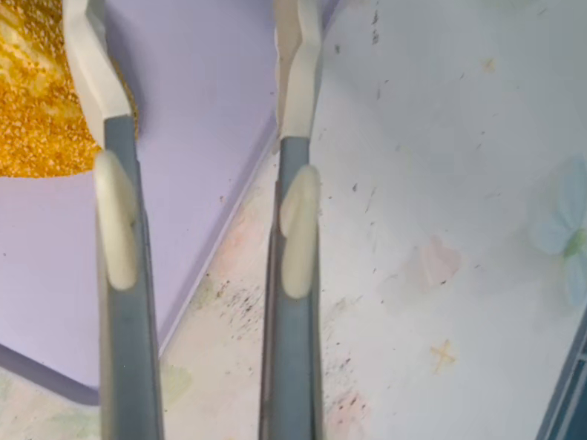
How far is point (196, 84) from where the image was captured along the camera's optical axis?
30.8 centimetres

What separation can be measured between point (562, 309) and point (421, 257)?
149 millimetres

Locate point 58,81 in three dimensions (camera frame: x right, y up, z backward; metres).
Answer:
(-0.114, 0.062, -0.225)

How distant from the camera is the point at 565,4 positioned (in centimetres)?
45.8

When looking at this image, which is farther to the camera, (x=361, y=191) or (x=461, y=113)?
(x=461, y=113)

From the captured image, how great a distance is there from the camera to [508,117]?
0.433 meters

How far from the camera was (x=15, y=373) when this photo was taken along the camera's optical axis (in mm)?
254

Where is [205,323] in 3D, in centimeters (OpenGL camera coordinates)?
(-5.8, -6.2, -31.8)

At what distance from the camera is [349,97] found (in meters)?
0.364

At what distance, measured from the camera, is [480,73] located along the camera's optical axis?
1.372 ft

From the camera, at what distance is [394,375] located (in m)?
0.389

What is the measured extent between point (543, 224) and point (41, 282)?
0.390m

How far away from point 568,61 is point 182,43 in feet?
1.085

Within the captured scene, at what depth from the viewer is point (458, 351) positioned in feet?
1.365

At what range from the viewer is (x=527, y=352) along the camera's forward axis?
1.473 feet

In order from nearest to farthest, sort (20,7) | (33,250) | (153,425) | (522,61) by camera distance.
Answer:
(153,425) → (20,7) → (33,250) → (522,61)

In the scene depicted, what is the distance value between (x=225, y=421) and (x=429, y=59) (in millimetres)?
283

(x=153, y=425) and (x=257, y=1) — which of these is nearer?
(x=153, y=425)

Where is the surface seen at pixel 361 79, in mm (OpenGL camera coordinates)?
(45, 92, -369)

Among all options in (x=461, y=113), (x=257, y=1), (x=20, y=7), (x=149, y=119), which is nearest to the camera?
(x=20, y=7)

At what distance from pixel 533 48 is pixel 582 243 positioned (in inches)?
6.24

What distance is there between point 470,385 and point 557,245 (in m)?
0.134

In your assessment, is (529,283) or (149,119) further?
(529,283)
